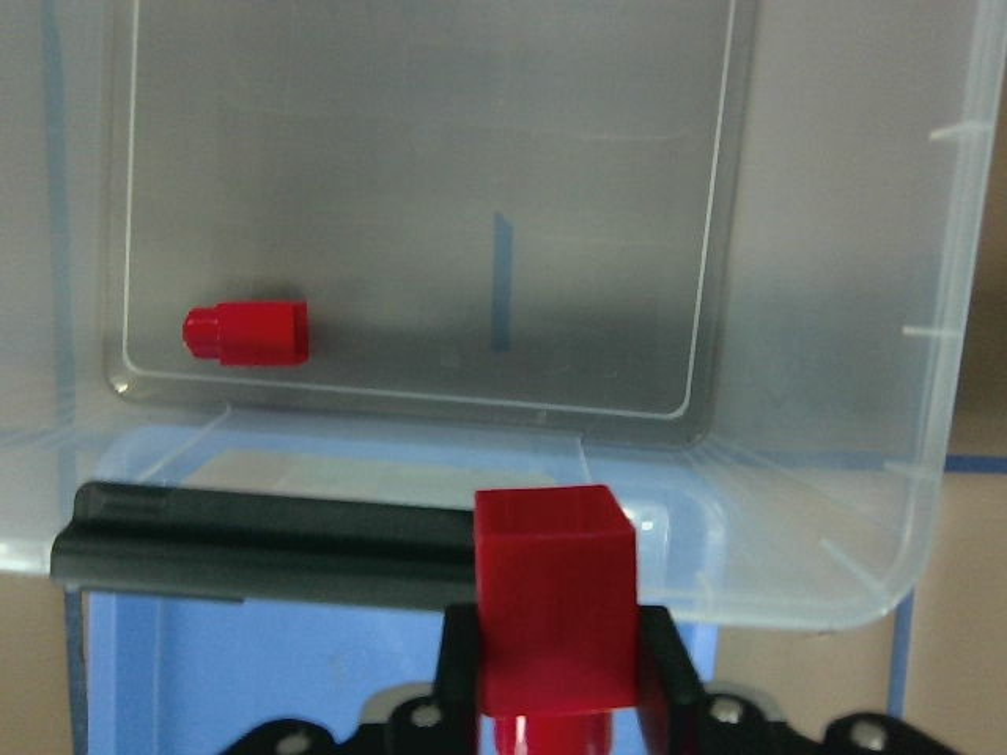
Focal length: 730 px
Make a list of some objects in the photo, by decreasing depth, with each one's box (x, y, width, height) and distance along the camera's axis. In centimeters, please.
- blue plastic tray: [88, 595, 628, 160]; 41.4 cm
- clear plastic bin: [0, 0, 1007, 629]; 39.0 cm
- black plastic bar: [52, 483, 423, 127]; 22.9 cm

